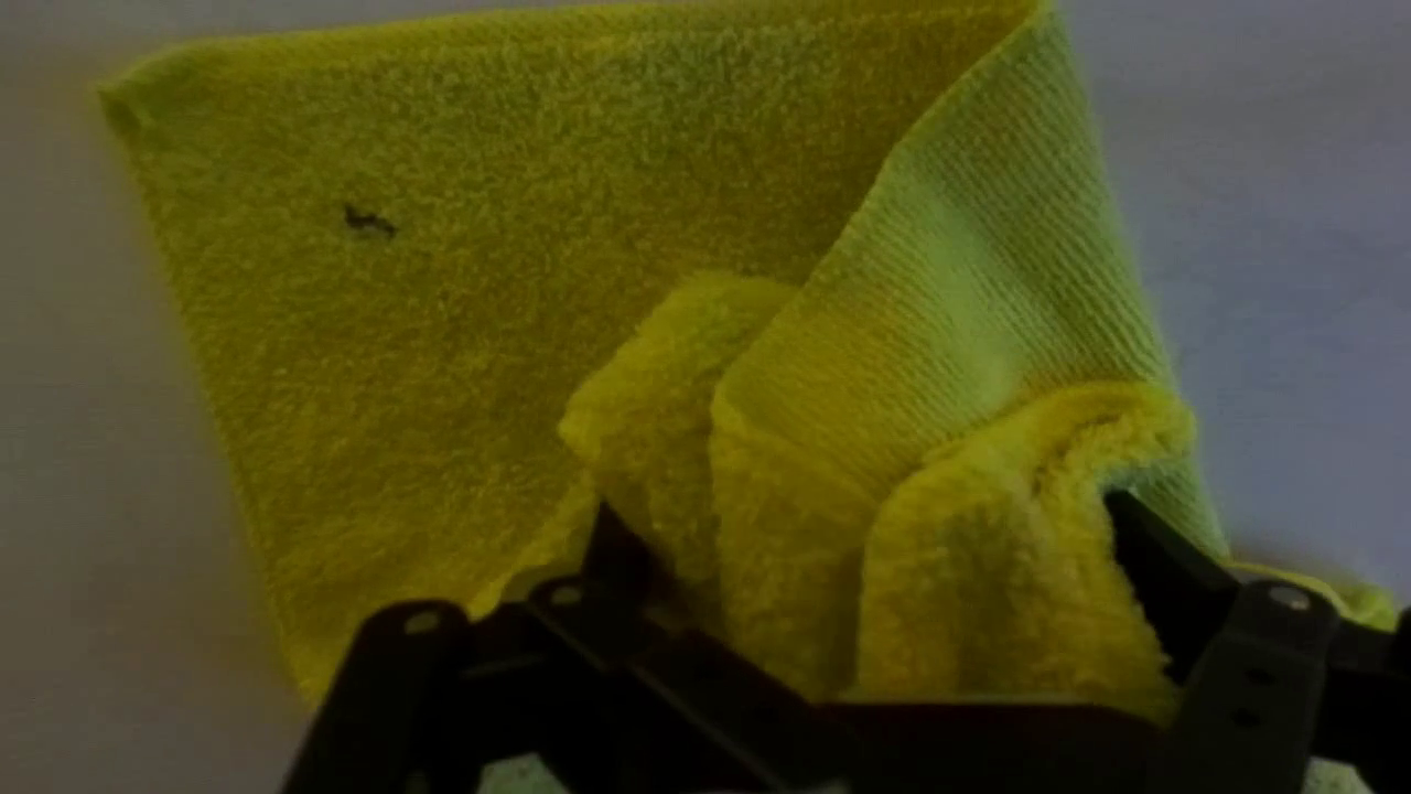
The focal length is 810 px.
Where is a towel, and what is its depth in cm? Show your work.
Position in the image: (674, 260)
Endpoints: (196, 360), (1166, 360)
Span in the image = 1166 − 196 = 970 px
Physical span ≈ 18.5 cm
Depth = focal length × physical span ÷ span in the image = 810 × 18.5 ÷ 970 = 15.4 cm
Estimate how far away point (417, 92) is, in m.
0.146
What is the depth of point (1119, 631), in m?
0.125
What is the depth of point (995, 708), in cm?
9.5
